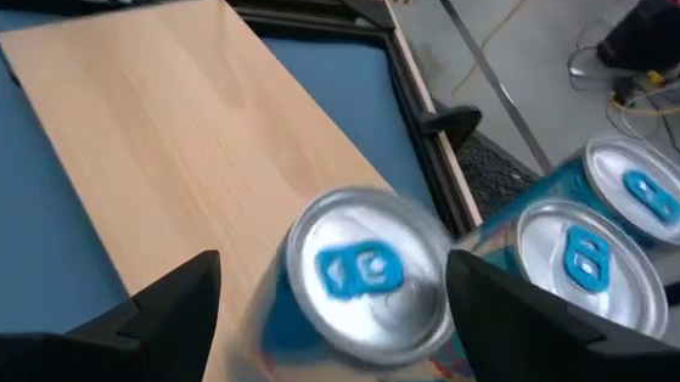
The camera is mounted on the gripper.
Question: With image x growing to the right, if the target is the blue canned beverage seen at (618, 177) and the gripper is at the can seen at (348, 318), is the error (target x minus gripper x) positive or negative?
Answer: positive

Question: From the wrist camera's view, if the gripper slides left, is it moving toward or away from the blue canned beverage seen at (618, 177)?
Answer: away from

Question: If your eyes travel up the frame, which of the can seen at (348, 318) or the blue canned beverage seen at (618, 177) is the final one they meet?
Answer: the blue canned beverage

